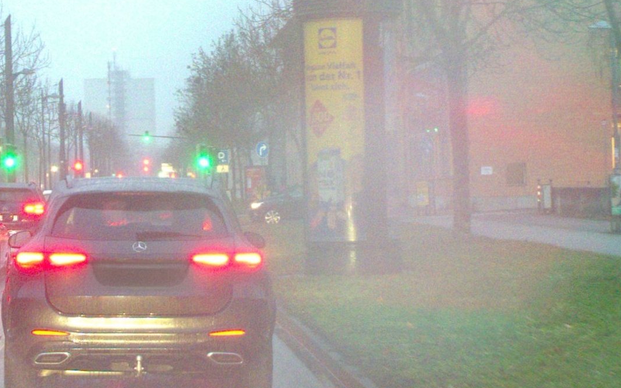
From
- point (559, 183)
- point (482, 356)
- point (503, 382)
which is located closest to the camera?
point (503, 382)

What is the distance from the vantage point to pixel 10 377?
12733 mm

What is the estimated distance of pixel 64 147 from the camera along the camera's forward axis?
12.8 m

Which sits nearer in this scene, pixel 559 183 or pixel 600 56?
pixel 559 183

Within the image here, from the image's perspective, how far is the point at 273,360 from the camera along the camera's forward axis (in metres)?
12.9

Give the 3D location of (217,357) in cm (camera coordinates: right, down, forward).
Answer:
(-60, 105, 1286)

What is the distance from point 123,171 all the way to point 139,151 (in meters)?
0.19

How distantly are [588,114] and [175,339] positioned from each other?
6582 centimetres

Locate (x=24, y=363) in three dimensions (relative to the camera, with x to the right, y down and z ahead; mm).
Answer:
(-1835, 1082, 12810)

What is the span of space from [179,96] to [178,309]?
1368mm

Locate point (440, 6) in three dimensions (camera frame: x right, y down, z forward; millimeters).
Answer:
(2418, -3480, 37467)

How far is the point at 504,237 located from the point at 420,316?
17.6m

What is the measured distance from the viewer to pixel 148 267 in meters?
12.9

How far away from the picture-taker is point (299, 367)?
12.9 meters

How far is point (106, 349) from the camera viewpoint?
1283 cm

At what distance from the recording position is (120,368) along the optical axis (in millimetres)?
12804

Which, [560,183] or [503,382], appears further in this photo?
[560,183]

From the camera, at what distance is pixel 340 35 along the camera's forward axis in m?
30.8

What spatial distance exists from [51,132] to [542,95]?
65.6 metres

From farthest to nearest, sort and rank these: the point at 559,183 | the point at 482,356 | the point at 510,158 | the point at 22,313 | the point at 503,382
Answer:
1. the point at 510,158
2. the point at 559,183
3. the point at 482,356
4. the point at 503,382
5. the point at 22,313

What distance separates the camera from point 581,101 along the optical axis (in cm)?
7745

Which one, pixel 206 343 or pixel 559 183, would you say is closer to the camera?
pixel 206 343

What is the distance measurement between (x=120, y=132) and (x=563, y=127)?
65.6 meters
